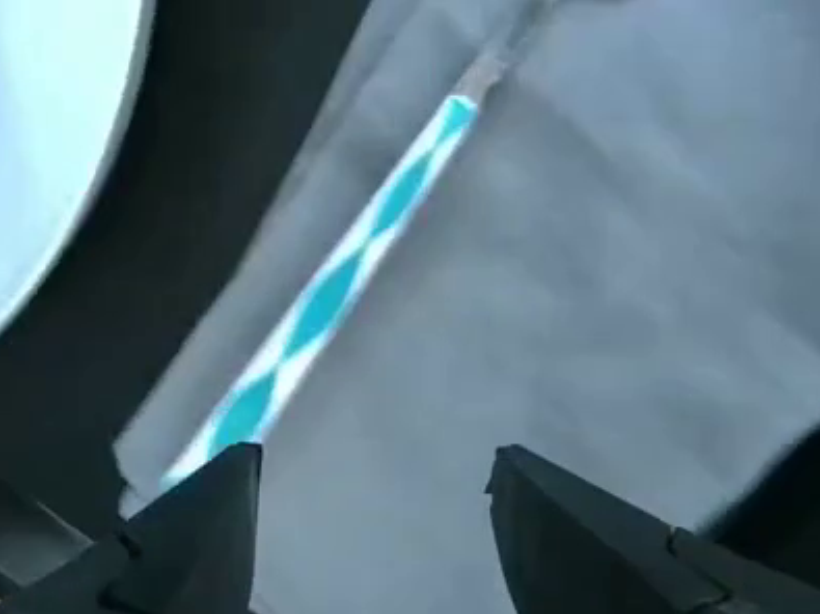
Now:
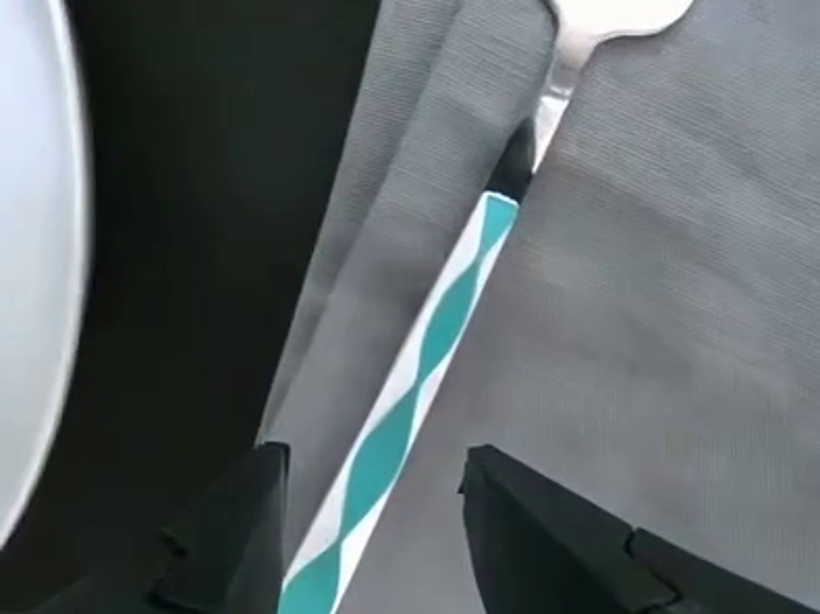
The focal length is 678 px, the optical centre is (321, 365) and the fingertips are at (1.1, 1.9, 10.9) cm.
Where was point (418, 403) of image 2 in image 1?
[362, 264]
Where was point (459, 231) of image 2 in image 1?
[425, 123]
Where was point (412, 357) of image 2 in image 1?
[365, 224]
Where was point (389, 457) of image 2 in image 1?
[330, 304]
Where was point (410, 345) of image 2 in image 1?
[366, 213]
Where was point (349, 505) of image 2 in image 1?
[289, 341]
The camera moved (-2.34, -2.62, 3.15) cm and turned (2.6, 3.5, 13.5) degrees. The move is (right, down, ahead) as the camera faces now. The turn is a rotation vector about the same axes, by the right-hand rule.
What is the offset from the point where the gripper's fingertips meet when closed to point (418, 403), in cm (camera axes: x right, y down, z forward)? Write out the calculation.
In image 1: (362, 264)
Lens distortion: small
Corrected for the turn = (362, 264) rotated by (-2.6, -3.5, -13.5) degrees = (300, 293)
Parallax in x = 300 - 418 = -118 px
Pixels from centre = 300 - 321 = -21 px
Depth = (focal length × move right - pixels from centre × move ahead) / parallax = (678 × (-2.34) - (-21) × 3.15) / (-118) = (-1586.52 - (-66.15)) / (-118) = -1520.37 / (-118) = 12.9 cm
Right of the camera = (x - centre x) × depth / focal length = (418 - 321) × 12.9 / 678 = 1.8 cm
Down from the camera = (y - centre y) × depth / focal length = (403 - 365) × 12.9 / 678 = 0.7 cm
From the fingertips = (right, down, depth) - fingertips = (1.8, 0.7, 12.9) - (1.1, 1.9, 10.9) = (0.7, -1.2, 2.0) cm
Between the fingers? no
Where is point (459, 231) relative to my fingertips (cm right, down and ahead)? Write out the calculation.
In image 1: (425, 123)
Lens distortion: small
Corrected for the turn = (425, 123) rotated by (-2.6, -3.5, -13.5) degrees = (328, 146)
Parallax in x = 328 - 459 = -131 px
Pixels from centre = 328 - 321 = 7 px
Depth = (focal length × move right - pixels from centre × move ahead) / parallax = (678 × (-2.34) - 7 × 3.15) / (-131) = (-1586.52 - 22.05) / (-131) = -1608.57 / (-131) = 12.3 cm
Right of the camera = (x - centre x) × depth / focal length = (459 - 321) × 12.3 / 678 = 2.5 cm
Down from the camera = (y - centre y) × depth / focal length = (231 - 365) × 12.3 / 678 = -2.4 cm
From the fingertips = (right, down, depth) - fingertips = (2.5, -2.4, 12.3) - (1.1, 1.9, 10.9) = (1.4, -4.3, 1.4) cm
Between the fingers? no
